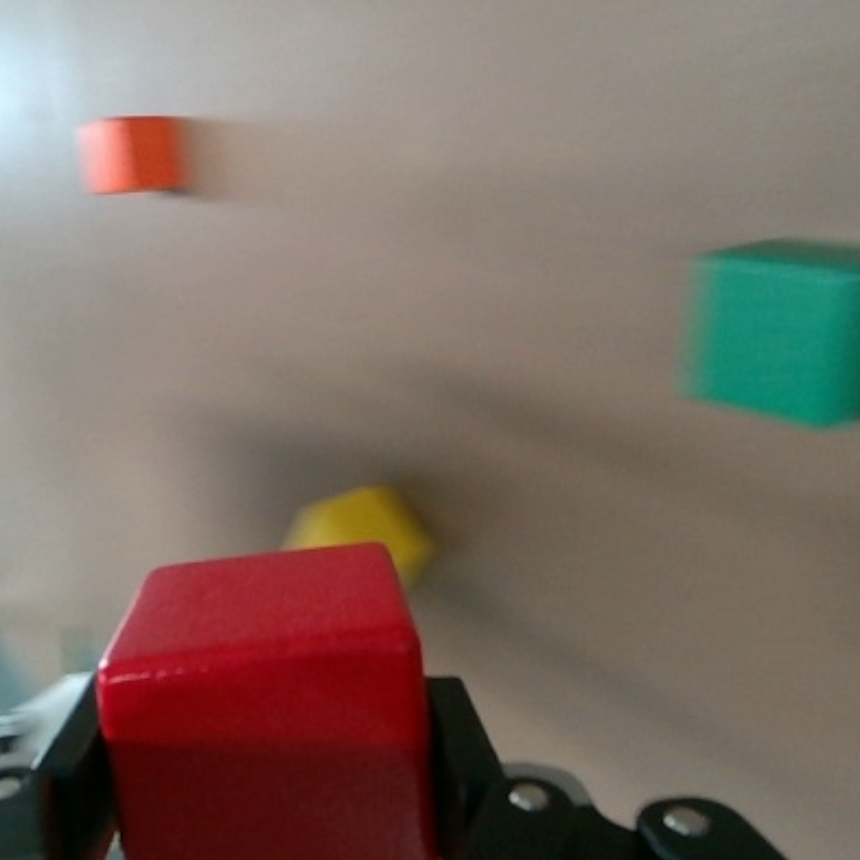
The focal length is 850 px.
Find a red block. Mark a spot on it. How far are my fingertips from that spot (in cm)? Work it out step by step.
Where the fingertips would meet: pixel (288, 716), depth ≈ 16.4 cm
Red block: pixel (259, 683), depth ≈ 13.1 cm
Forward = object depth − fingertip depth = 13.1 − 16.4 = -3.3 cm
Right of the fingertips ≈ -0.2 cm
Down from the fingertips ≈ -1.7 cm
Straight-line distance = √(forward² + right² + down²) = √((-3.3)² + (-0.2)² + (-1.7)²) = 3.7 cm
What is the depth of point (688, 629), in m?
0.36
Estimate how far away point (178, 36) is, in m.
0.58
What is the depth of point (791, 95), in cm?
28.0
